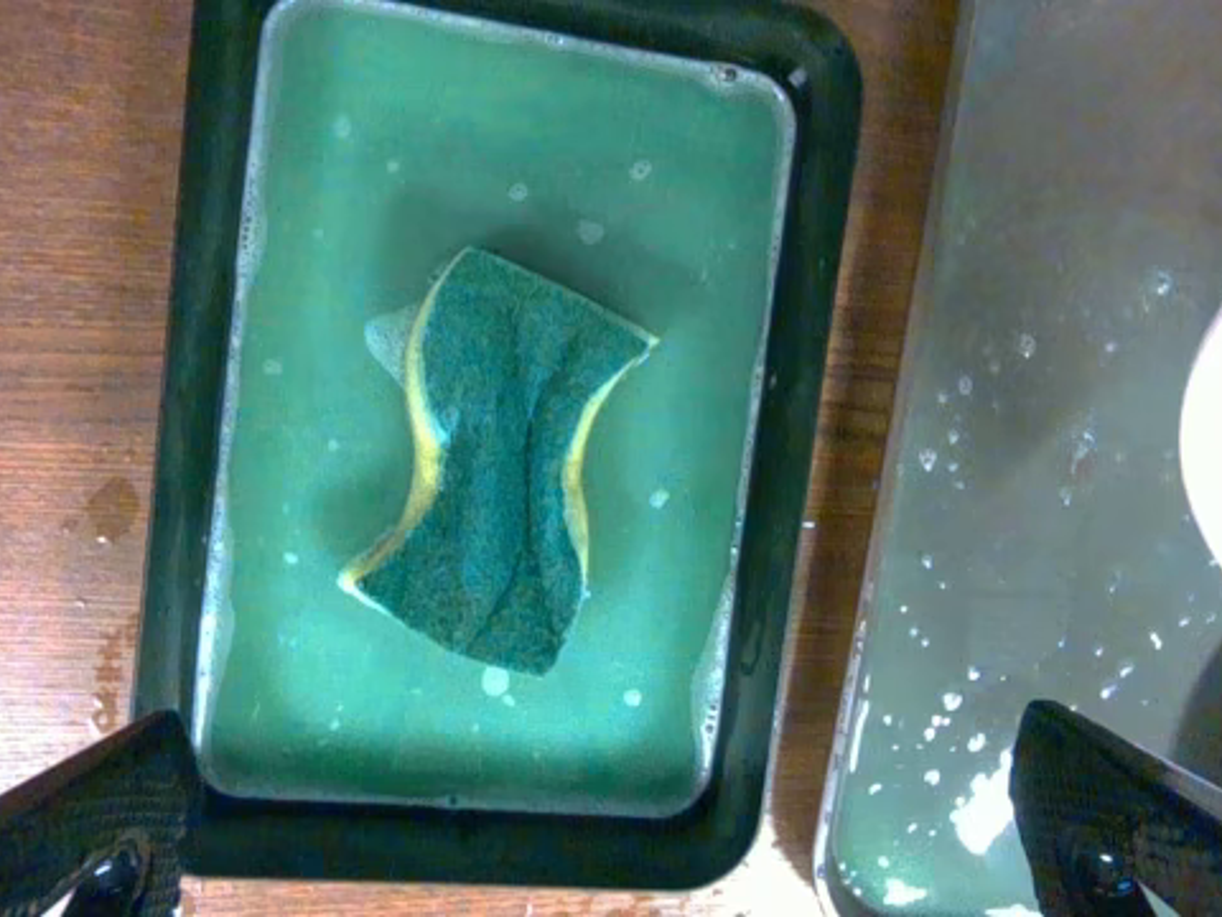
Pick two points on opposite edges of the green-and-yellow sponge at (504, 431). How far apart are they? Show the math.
True size ≈ 11.9 cm
Edges: (441, 646), (550, 280)
Size in pixels = √((550 − 441)² + (646 − 280)²) = 382 px
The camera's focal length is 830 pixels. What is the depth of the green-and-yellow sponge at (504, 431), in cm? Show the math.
Depth = focal length × true size / size in pixels = 830 × 11.9 / 382 = 25.9 cm
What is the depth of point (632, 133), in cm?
27.4
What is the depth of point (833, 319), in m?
0.294
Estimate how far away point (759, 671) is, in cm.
27.8
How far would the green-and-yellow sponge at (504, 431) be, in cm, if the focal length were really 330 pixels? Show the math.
Depth = focal length × true size / size in pixels = 330 × 11.9 / 382 = 10.3 cm
